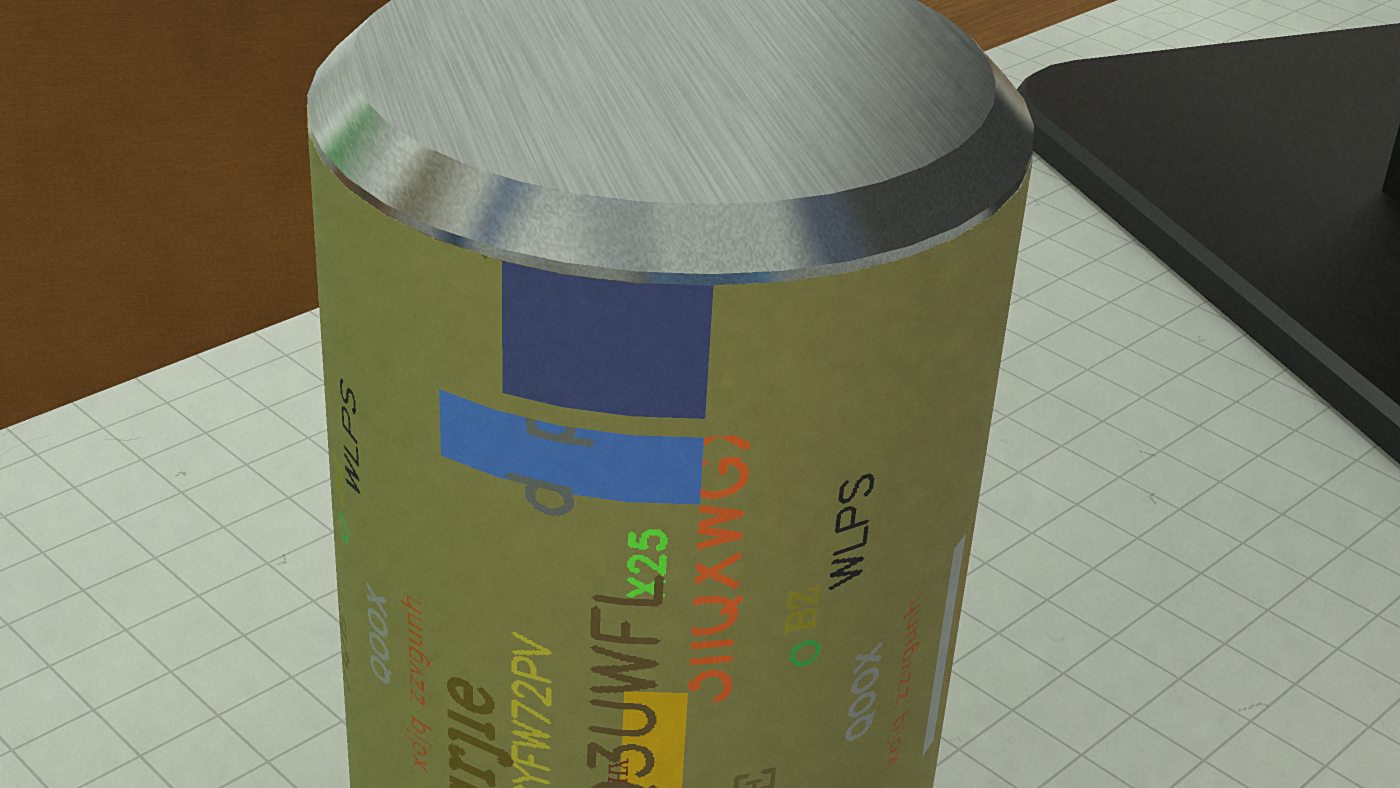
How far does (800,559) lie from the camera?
0.168m

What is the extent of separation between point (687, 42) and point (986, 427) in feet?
0.151

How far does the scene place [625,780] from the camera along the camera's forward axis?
0.178m

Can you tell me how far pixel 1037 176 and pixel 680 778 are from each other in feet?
0.929

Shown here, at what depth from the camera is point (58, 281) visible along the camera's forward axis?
4.059 ft

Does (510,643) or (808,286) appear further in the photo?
(510,643)

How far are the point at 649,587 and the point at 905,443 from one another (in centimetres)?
2.5

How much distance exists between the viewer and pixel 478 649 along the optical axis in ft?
0.573

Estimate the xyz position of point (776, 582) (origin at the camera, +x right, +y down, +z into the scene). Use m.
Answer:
(0.007, 0.016, 0.168)

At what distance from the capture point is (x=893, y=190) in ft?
0.511

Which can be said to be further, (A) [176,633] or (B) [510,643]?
(A) [176,633]

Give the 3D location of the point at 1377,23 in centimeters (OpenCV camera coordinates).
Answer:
(18.5, -10.1, 52.8)

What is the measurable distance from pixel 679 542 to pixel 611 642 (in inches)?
0.50

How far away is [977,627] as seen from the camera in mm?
301

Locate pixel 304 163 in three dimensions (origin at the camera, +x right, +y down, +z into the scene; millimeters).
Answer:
(-253, -147, 1236)

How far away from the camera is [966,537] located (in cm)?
18.8

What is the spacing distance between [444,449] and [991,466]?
0.188 metres

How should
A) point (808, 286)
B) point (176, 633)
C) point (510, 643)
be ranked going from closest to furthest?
point (808, 286)
point (510, 643)
point (176, 633)

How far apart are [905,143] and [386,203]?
0.043 metres

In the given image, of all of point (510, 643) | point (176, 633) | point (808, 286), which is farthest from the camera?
point (176, 633)

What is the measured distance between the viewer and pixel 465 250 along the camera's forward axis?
153 mm

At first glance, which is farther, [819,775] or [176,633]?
[176,633]

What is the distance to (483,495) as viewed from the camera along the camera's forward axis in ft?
0.541
